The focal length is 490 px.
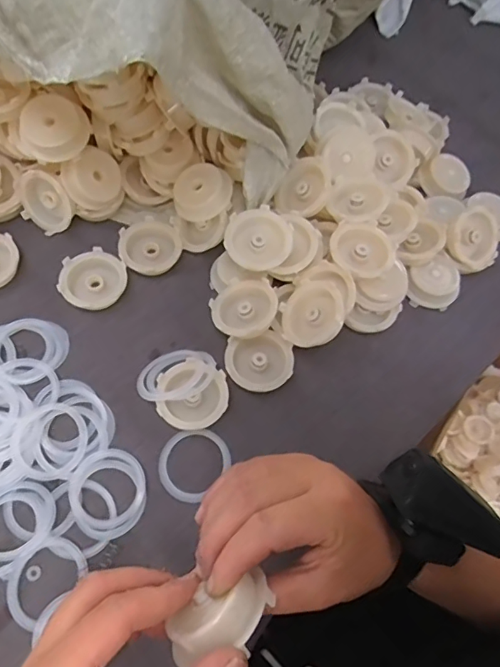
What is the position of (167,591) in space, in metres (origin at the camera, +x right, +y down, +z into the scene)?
(-0.036, 0.114, 0.216)

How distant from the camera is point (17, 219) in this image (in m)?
0.438

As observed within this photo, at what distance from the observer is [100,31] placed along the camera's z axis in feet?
0.855

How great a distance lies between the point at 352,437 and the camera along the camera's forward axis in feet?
1.270

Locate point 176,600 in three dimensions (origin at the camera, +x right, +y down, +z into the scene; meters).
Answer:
(-0.033, 0.118, 0.216)

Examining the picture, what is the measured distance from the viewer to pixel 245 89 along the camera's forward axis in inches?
12.99

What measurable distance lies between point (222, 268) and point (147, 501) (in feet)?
0.639

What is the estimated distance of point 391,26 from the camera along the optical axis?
619 millimetres

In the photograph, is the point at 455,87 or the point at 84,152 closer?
the point at 84,152

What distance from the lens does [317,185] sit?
0.418 m

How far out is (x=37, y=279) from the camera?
0.420 m

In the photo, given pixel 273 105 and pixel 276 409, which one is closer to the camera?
pixel 273 105

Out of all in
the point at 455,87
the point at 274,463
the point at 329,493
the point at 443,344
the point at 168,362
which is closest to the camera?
the point at 329,493

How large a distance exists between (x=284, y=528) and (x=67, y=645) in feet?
0.320

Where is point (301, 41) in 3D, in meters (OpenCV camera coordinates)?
(0.045, -0.256, 0.427)

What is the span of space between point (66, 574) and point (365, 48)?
0.637m

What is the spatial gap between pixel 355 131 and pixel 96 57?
25.8 cm

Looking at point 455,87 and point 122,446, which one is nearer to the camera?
point 122,446

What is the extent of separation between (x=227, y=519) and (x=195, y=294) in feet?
0.771

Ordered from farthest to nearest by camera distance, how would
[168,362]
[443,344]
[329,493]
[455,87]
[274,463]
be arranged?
[455,87], [443,344], [168,362], [274,463], [329,493]

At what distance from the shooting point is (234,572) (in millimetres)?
220

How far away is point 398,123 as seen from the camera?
0.485 m

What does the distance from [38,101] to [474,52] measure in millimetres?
498
